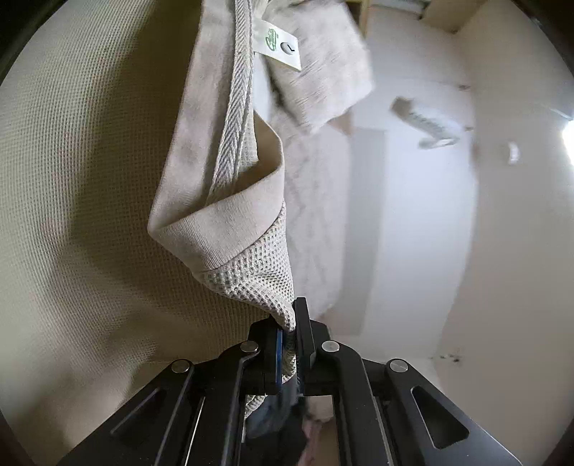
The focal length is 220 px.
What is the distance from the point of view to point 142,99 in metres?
0.070

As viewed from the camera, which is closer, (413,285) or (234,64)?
(234,64)

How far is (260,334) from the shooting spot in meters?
0.086

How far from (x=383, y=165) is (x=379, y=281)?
0.600 metres

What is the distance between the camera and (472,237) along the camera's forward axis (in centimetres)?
90.1

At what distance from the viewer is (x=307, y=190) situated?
0.591 meters

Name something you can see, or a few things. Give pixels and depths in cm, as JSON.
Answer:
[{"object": "air conditioner", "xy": [427, 124], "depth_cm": 77.0}, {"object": "folded neckband", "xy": [230, 222], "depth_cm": 7.1}]

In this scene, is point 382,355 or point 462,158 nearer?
point 462,158

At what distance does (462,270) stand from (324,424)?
3.952ft

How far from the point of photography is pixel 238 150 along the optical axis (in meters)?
0.073

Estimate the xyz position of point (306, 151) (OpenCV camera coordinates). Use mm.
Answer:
(48, -255, 557)

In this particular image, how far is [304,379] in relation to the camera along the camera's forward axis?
0.065m

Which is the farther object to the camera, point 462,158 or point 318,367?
point 462,158

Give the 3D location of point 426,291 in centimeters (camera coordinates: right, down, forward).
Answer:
(78.2, 25.5, 106.1)

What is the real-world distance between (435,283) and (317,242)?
0.857 m

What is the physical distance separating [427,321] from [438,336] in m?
0.186

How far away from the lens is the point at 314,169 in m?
0.591

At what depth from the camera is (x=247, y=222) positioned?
0.246ft
